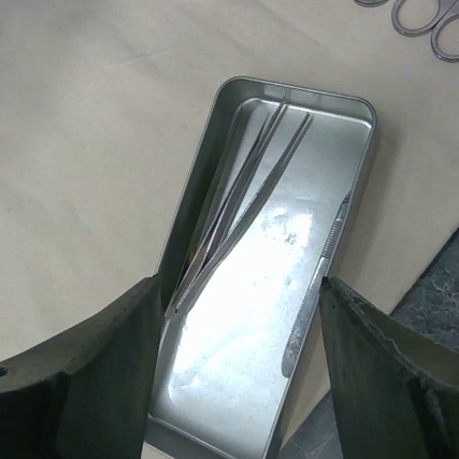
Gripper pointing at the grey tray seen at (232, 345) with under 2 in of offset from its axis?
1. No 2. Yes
1. No
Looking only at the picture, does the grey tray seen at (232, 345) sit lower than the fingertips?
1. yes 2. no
1. yes
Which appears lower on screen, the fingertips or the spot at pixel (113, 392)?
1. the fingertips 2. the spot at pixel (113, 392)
2. the spot at pixel (113, 392)
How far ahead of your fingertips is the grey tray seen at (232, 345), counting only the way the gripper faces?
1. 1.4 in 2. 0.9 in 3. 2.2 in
1. 1.4 in
